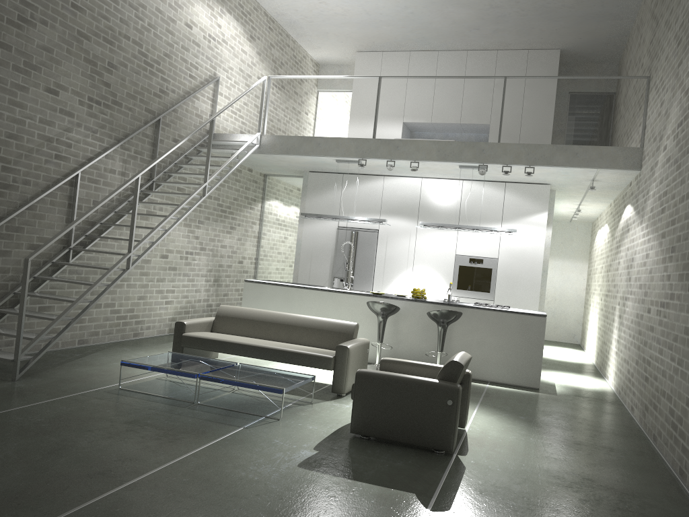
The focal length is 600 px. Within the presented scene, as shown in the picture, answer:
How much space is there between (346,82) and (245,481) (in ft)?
38.2

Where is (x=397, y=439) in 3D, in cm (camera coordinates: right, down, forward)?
(41, 140, 463)

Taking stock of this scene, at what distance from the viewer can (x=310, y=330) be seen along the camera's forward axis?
693 centimetres

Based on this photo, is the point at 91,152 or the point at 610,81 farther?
the point at 610,81

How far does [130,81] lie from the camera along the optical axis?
7.89 m

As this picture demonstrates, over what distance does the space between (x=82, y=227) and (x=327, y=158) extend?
3812mm

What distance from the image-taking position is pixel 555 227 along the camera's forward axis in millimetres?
14965

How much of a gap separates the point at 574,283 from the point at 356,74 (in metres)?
7.36

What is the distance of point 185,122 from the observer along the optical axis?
30.0ft

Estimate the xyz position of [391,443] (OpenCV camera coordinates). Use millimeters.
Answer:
(373, 1457, 4691)

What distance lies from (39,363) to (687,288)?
6.22 meters

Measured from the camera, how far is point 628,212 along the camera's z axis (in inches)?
343

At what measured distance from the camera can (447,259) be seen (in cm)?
1009

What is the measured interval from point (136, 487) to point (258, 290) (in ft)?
18.8

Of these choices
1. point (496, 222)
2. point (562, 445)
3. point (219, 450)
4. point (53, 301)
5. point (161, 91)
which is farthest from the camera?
point (496, 222)

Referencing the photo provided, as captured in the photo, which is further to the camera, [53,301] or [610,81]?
[610,81]

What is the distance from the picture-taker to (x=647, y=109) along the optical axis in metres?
7.84

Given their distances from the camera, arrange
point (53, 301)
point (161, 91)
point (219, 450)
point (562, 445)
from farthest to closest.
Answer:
point (161, 91)
point (53, 301)
point (562, 445)
point (219, 450)

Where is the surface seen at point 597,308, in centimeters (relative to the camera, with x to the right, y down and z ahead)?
(492, 98, 1162)

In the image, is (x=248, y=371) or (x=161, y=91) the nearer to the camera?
(x=248, y=371)

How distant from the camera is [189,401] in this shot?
532 centimetres

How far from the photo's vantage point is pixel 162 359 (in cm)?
582

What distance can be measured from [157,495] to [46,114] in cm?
499
